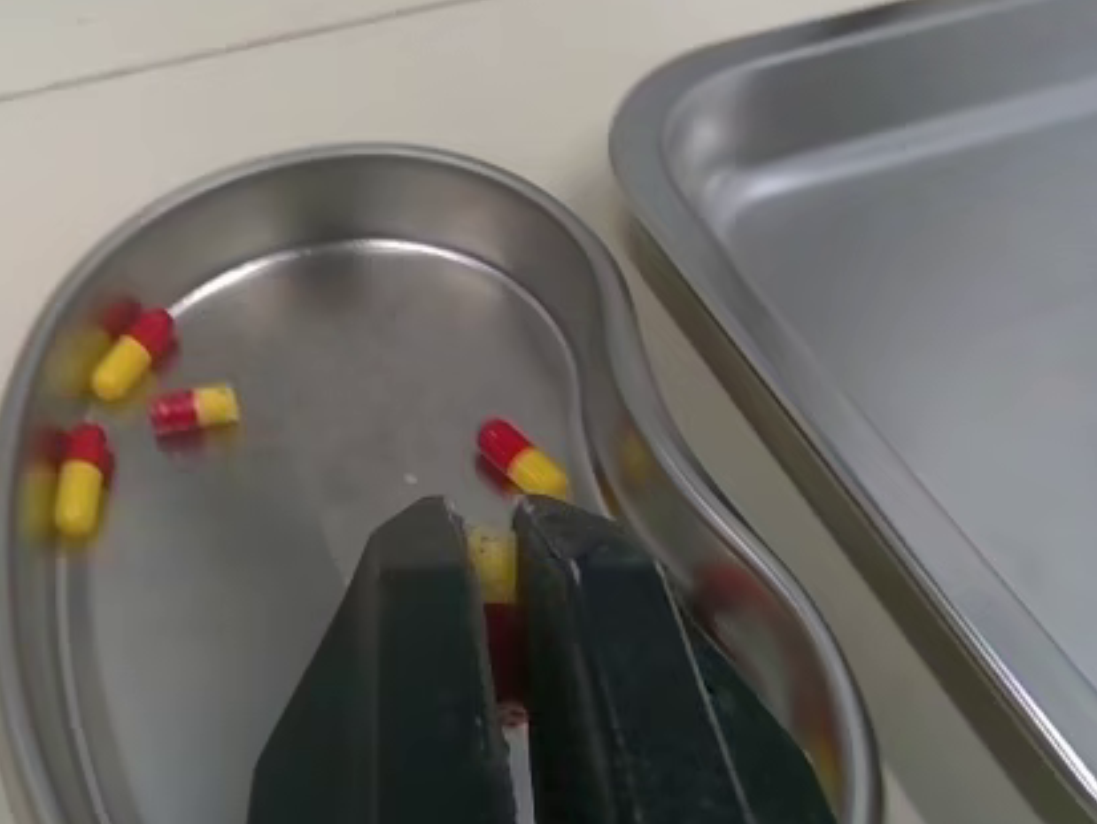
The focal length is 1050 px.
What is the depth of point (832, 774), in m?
0.136
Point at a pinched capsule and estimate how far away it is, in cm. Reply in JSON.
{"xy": [521, 463], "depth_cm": 18.6}
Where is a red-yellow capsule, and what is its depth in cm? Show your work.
Pixel: (211, 405)
Edges: (150, 418), (238, 401)
Span in pixels = sqrt((238 - 150)^2 + (418 - 401)^2) = 90 px
Actual span ≈ 1.7 cm
Distance from the camera = focal length * actual span / span in pixels = 1050 * 1.7 / 90 = 19.8 cm
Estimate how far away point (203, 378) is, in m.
0.206
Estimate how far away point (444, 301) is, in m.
0.213
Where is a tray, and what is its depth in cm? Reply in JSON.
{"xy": [386, 296], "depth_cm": 21.5}
